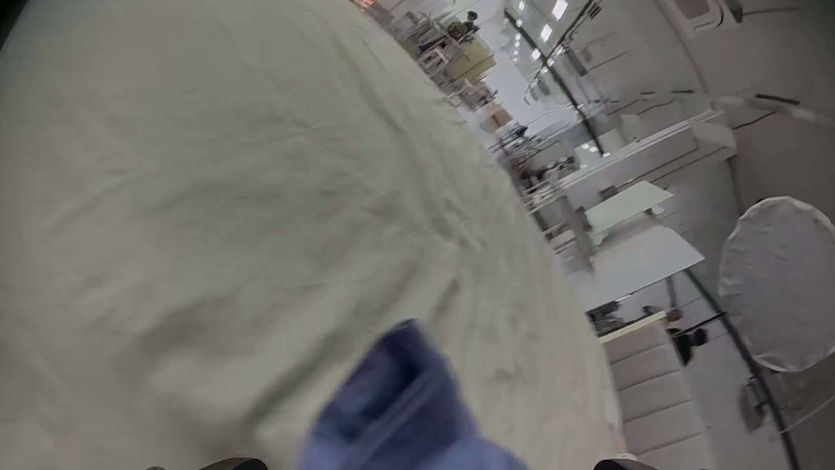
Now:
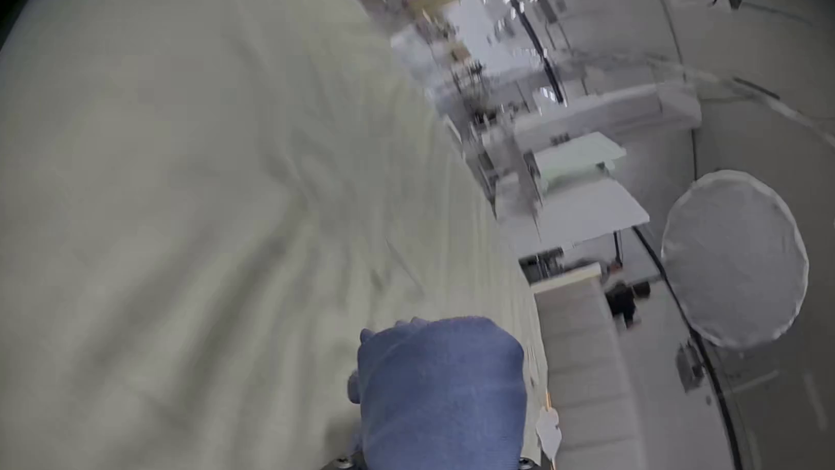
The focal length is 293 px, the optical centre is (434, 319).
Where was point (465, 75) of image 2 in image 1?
[509, 137]
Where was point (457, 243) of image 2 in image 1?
[547, 291]
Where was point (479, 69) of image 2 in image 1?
[521, 130]
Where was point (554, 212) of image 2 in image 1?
[610, 265]
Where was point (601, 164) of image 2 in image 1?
[649, 211]
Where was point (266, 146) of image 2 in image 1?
[422, 188]
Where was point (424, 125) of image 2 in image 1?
[502, 184]
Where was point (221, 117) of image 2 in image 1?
[386, 155]
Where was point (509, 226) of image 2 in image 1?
[570, 281]
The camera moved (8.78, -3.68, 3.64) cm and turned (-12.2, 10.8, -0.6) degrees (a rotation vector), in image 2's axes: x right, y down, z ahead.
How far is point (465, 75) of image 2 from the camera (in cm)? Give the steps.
In image 1: (509, 137)
Lens distortion: too large to triangulate
Depth by eye ≈ 496.2 cm
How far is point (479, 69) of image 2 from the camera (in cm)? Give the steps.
In image 1: (521, 130)
Lens distortion: too large to triangulate
Depth by eye ≈ 483.0 cm
